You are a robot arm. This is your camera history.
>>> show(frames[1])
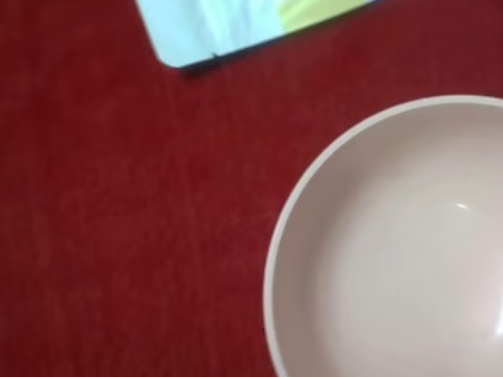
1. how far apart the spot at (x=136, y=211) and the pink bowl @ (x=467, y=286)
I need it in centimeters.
15.0 cm
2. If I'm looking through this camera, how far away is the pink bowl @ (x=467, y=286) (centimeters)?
37.8 cm
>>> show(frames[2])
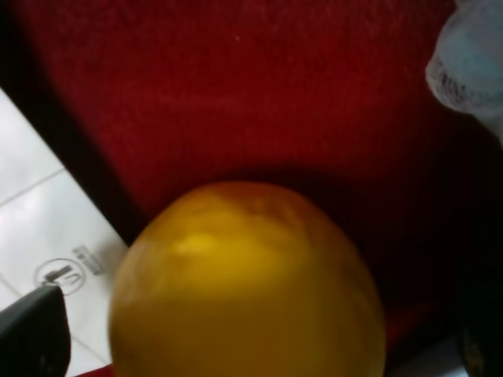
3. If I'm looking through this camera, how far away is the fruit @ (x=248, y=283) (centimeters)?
9.8 cm
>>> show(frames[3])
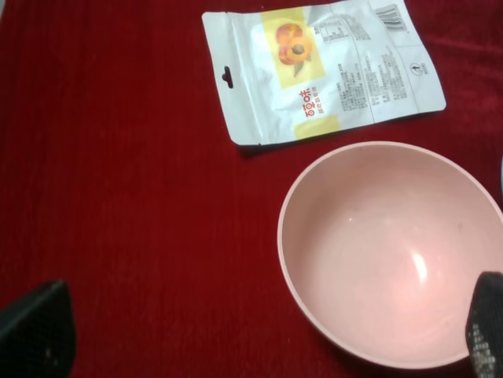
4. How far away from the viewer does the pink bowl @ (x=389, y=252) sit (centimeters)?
36.4 cm
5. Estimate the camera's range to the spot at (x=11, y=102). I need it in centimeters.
42.4 cm
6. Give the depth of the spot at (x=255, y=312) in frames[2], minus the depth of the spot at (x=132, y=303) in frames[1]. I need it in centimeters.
-28.5 cm
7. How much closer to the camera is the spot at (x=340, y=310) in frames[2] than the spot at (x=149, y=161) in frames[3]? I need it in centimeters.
29.9 cm
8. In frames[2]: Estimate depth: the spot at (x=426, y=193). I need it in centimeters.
14.1 cm
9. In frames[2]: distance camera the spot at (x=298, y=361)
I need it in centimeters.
9.6 cm
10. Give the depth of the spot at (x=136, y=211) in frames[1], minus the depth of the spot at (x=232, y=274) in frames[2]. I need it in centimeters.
28.5 cm
